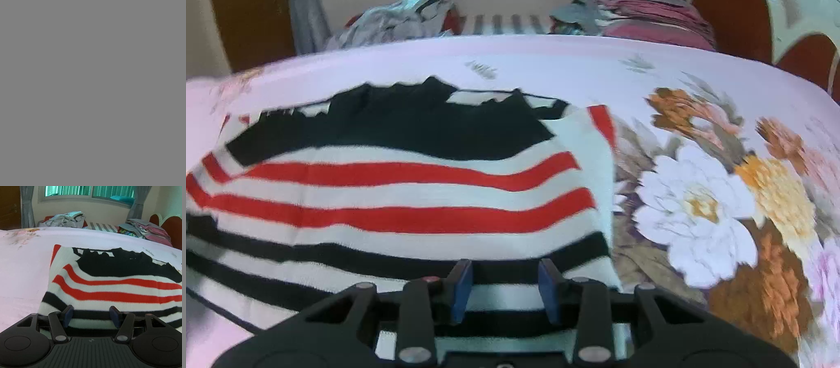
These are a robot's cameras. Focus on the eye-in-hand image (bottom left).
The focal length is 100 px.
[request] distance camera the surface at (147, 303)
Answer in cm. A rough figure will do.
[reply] Roughly 18cm.
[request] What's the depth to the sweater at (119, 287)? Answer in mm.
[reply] Roughly 190mm.
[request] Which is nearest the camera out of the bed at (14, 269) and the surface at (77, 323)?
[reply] The surface at (77, 323).
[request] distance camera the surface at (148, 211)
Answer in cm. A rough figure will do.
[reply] Roughly 144cm.
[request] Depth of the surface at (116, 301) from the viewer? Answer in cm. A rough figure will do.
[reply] Roughly 17cm.
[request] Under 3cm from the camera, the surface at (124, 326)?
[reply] No.
